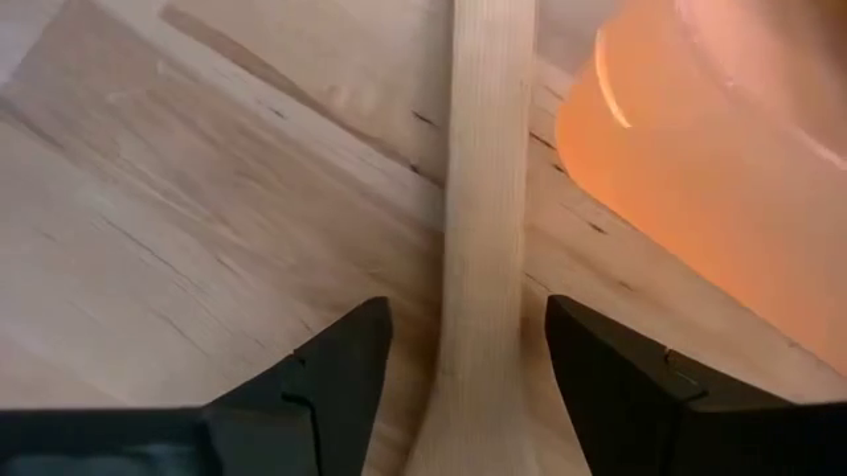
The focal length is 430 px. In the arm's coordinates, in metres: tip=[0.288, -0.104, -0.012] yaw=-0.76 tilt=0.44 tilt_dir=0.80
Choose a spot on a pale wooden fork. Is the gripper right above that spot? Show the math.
Pale wooden fork: pixel (489, 198)
Where the gripper would land: (472, 308)
Gap right in the image: about 0.004 m
Gap up in the image: about 0.029 m
Image right, in the arm's axes = (cos(yaw), sin(yaw)) = (cos(-0.76), sin(-0.76)) = (0.725, -0.689)
Image up, in the arm's axes = (-sin(yaw), cos(yaw)) = (0.689, 0.725)
Move = gap right * image right + gap up * image up = 0.004 * (0.725, -0.689) + 0.029 * (0.689, 0.725) = (0.023, 0.018) m
Goal = tip + move = (0.288, -0.104) + (0.023, 0.018) = (0.311, -0.086) m
Distance to move = sqrt(0.023^2 + 0.018^2) = 0.029 m
Lined up (within 0.02 m)? 0.029 >= 0.02, so no
